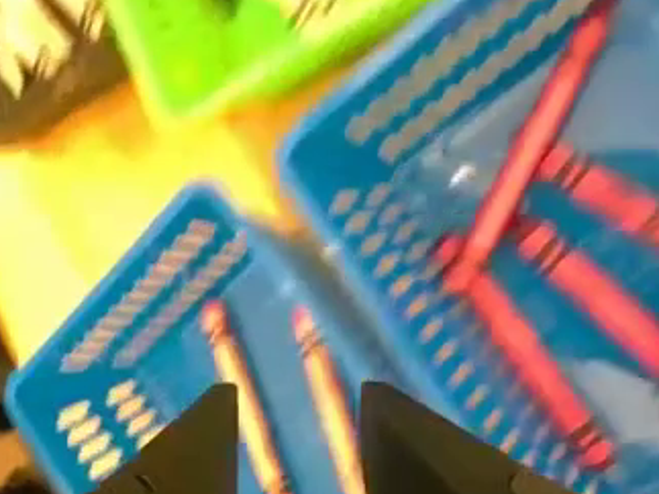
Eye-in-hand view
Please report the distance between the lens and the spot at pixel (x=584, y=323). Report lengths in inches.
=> 7.9in.
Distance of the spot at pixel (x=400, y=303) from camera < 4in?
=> No.
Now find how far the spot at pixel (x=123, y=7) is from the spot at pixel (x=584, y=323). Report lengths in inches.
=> 6.3in.
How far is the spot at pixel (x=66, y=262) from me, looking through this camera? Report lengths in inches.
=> 10.6in.
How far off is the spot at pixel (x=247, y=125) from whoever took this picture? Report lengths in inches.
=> 9.3in.
